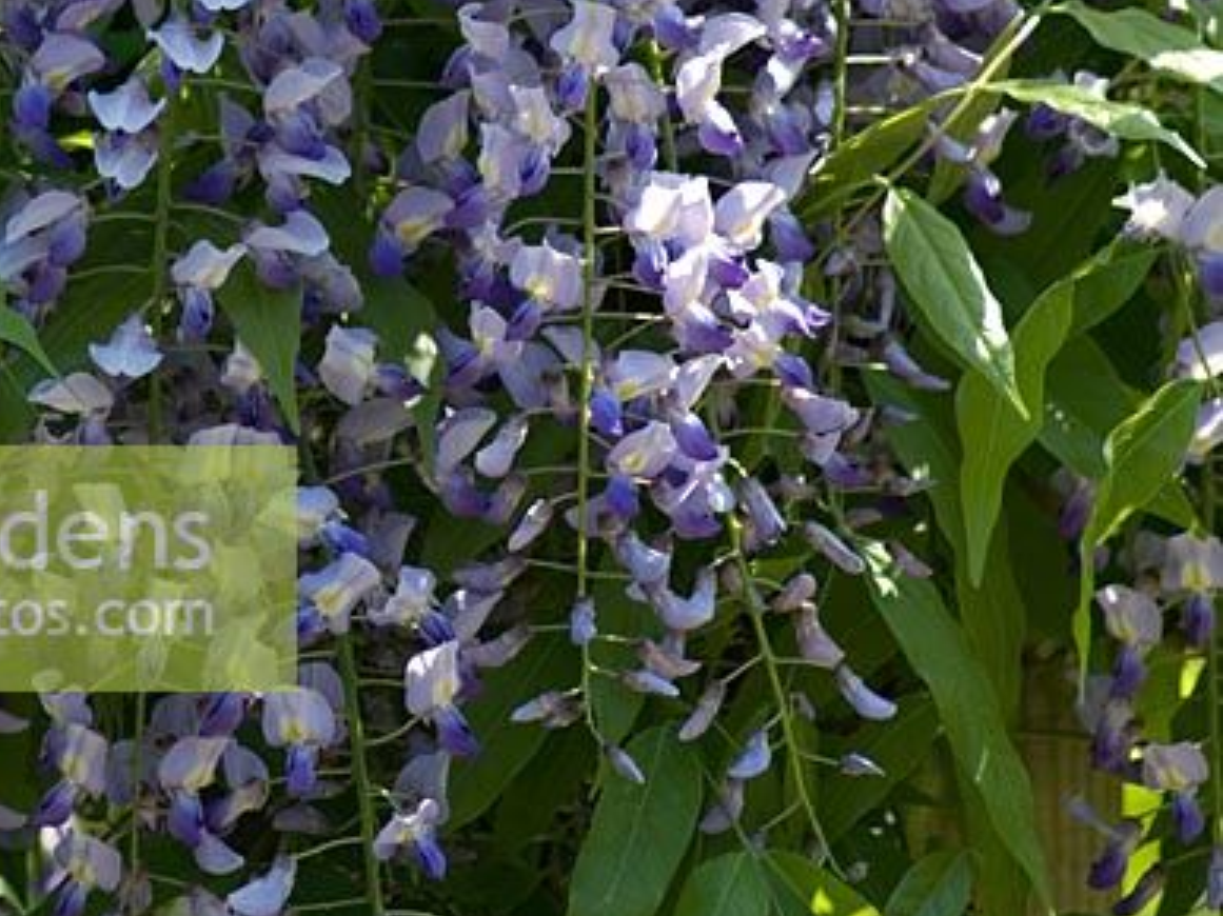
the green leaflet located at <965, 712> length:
0.073 m.
